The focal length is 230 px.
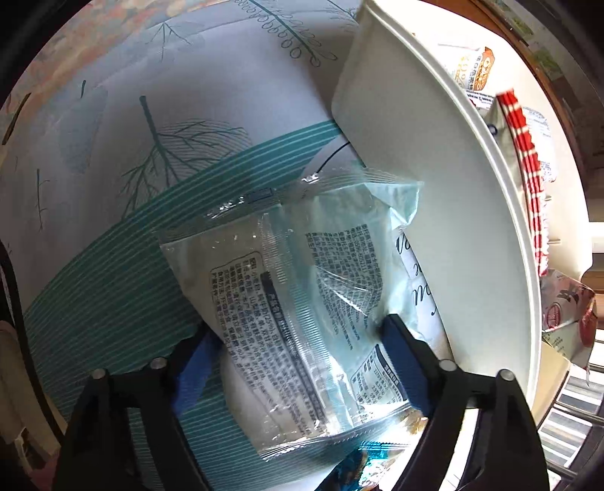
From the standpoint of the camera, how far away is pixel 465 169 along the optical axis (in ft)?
0.194

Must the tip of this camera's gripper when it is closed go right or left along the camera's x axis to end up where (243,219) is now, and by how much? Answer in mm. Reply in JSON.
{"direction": "left", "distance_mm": 21}

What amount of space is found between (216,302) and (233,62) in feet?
0.496

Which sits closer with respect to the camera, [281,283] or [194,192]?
[281,283]

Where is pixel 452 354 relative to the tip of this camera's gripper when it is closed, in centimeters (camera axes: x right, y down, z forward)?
(11.5, 3.9, 0.6)

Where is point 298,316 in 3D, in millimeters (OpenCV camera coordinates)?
(-1, 22, 84)

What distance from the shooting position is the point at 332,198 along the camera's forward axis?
8.8 centimetres

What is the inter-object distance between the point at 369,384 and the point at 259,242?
0.256ft

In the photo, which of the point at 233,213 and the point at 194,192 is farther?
the point at 194,192

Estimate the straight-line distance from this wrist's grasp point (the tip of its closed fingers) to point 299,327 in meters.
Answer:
0.047

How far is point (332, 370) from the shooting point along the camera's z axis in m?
0.085

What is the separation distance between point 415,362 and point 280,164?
0.365 feet

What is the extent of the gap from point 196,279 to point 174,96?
117mm

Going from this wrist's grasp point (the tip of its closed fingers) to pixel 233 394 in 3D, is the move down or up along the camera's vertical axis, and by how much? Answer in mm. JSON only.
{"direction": "down", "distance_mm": 24}

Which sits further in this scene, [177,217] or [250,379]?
[177,217]

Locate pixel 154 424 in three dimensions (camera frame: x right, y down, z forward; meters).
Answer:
(-0.040, 0.046, 0.041)

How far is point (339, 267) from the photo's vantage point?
0.291 ft

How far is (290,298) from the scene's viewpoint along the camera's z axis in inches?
3.30

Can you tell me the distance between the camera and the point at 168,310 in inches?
4.05

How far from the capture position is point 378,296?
9.2 centimetres

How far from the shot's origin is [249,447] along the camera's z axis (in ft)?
0.352

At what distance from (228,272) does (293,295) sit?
0.026 metres

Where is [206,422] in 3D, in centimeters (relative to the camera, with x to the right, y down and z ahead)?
(-5.5, 9.8, 10.3)

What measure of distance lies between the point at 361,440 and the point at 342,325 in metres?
0.112

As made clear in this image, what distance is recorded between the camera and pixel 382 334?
94mm
